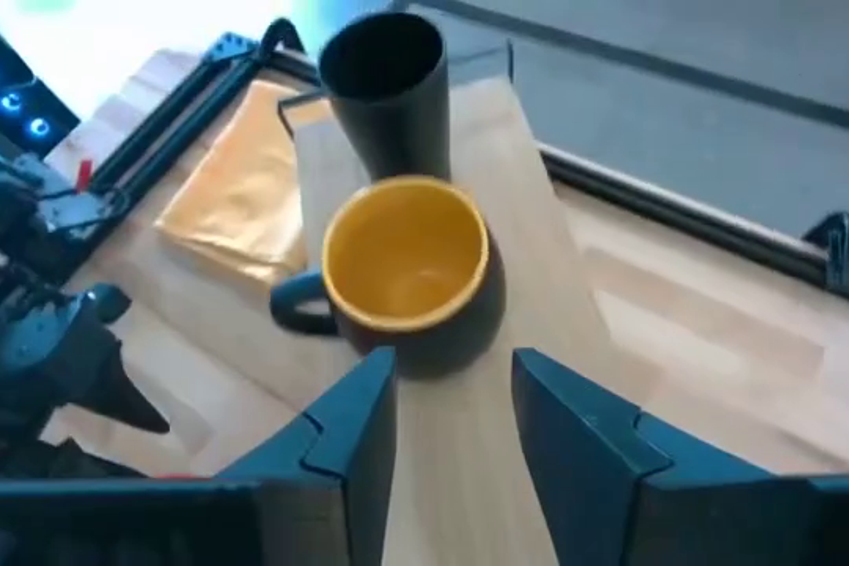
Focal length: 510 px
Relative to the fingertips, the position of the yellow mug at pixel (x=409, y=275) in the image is higher.
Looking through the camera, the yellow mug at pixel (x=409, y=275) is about 12.4 inches away.
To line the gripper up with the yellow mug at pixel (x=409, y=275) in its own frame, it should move 0.8 inches left and 2.0 inches down.
